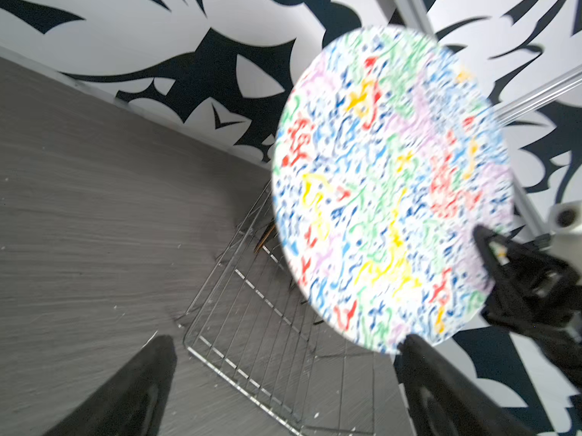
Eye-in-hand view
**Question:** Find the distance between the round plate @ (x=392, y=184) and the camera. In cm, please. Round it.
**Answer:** The depth is 22 cm.

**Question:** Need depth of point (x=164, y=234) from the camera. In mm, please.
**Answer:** I'd say 386 mm.

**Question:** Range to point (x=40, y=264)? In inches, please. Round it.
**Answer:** Roughly 11 in from the viewpoint.

